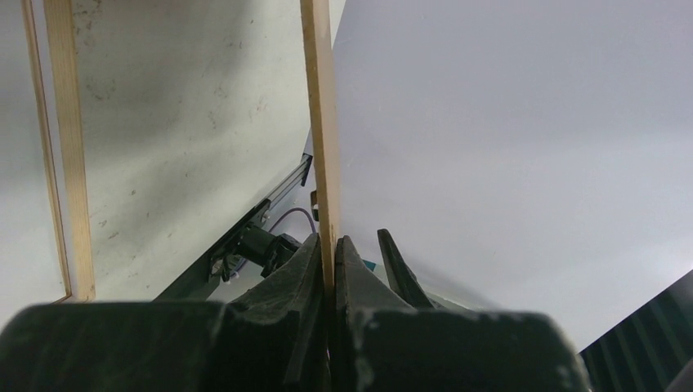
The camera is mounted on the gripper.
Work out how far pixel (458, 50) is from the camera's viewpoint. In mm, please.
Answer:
about 667 mm
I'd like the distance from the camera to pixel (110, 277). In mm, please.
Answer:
about 353 mm
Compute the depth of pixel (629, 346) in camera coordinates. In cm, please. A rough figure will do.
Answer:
about 180 cm
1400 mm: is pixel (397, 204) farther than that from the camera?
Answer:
no
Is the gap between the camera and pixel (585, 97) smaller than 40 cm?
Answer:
no
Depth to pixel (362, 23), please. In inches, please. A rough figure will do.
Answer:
about 27 in
